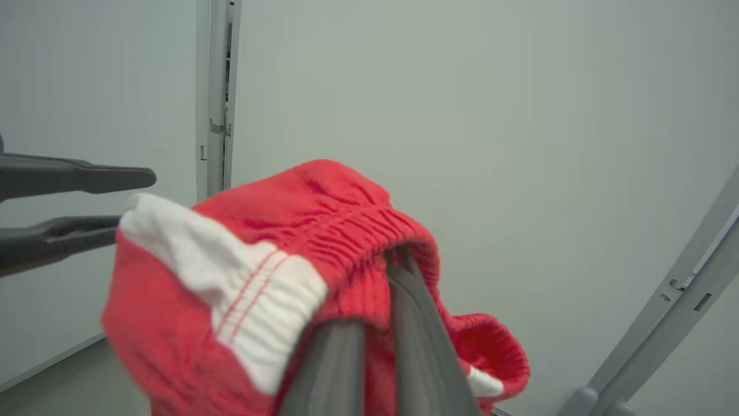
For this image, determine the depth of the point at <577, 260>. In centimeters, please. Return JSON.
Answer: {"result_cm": 49.4}
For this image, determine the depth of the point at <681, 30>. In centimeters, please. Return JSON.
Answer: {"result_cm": 36.1}
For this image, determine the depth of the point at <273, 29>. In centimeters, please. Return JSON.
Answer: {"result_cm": 59.9}
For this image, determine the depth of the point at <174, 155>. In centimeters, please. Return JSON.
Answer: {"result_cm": 60.8}
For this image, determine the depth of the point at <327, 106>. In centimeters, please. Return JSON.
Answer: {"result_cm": 60.1}
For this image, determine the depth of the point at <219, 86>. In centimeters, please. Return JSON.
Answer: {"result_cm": 65.4}
